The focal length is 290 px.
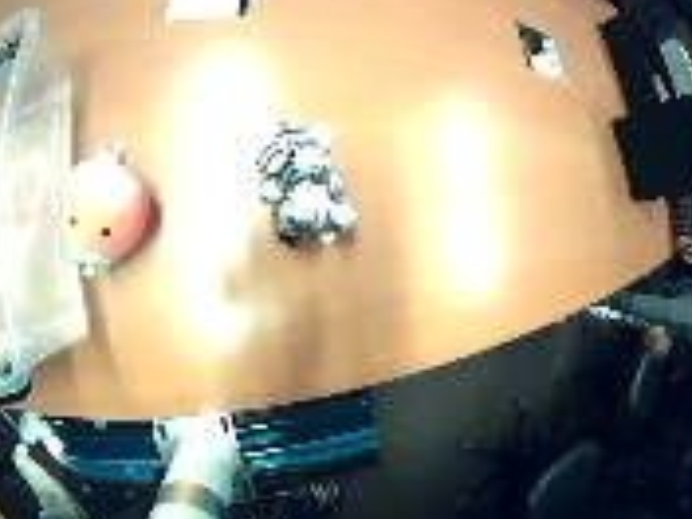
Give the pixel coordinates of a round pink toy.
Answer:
(108, 210)

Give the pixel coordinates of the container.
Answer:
[5,186]

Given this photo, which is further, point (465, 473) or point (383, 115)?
point (465, 473)

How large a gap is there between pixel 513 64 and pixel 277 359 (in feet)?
2.541

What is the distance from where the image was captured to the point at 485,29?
0.513 meters

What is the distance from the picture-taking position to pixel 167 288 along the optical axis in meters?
0.381

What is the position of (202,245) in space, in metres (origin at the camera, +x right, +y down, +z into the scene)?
(-0.199, -0.018, 0.393)

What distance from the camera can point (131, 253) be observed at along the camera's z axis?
36.9 centimetres

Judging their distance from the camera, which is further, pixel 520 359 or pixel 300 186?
pixel 520 359

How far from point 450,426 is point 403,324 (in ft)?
4.050

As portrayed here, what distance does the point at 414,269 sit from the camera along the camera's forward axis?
465 millimetres

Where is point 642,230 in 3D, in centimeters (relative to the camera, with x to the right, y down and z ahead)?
(97.3, -9.7, 66.2)

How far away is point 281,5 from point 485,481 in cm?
223.5

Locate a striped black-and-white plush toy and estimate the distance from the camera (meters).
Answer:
(304, 182), 0.374 meters

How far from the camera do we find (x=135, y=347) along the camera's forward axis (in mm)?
368

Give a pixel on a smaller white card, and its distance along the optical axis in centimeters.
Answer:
(540,49), 55.9 centimeters

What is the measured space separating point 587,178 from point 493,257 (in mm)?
410

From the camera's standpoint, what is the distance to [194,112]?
387 millimetres

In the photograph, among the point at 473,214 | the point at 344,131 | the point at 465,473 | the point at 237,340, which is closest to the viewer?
the point at 237,340

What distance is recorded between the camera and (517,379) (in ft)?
4.712

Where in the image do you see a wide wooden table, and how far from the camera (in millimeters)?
(481, 64), 505 millimeters

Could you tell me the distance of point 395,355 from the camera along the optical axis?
45.7 cm
